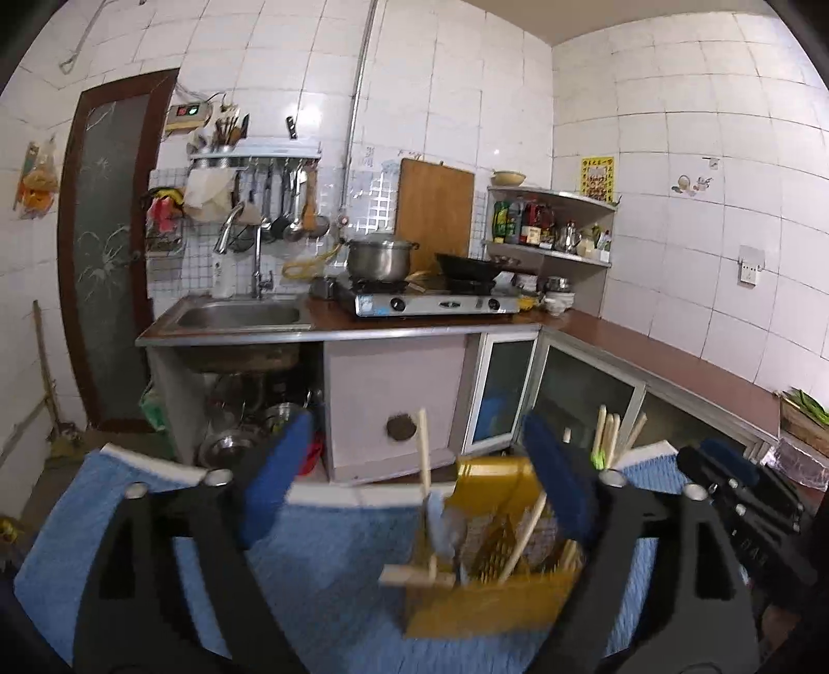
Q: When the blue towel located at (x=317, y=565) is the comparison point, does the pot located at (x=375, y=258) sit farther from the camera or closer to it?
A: farther
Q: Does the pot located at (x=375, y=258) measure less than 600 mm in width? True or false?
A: True
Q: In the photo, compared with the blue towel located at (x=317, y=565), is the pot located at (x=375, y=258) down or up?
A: up
